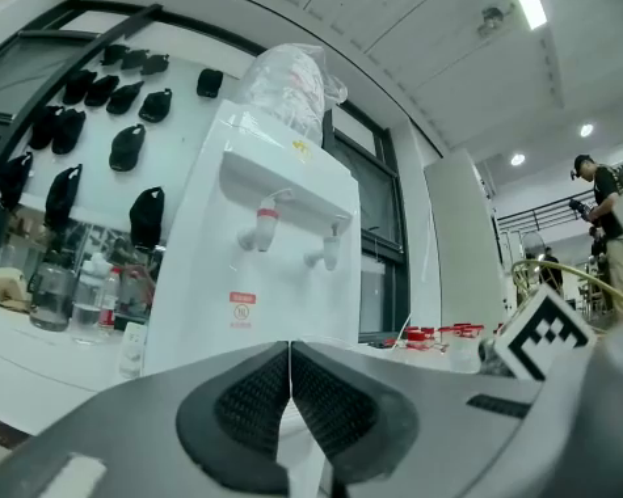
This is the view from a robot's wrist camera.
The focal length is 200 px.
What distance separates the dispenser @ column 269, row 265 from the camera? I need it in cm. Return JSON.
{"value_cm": 25.9}
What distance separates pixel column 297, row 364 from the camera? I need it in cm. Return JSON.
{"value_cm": 10.0}
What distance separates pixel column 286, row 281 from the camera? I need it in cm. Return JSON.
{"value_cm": 27.3}
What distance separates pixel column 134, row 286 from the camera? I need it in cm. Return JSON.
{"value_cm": 67.3}
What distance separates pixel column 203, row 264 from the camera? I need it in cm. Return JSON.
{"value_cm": 19.9}
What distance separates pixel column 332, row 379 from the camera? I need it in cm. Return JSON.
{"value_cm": 7.8}
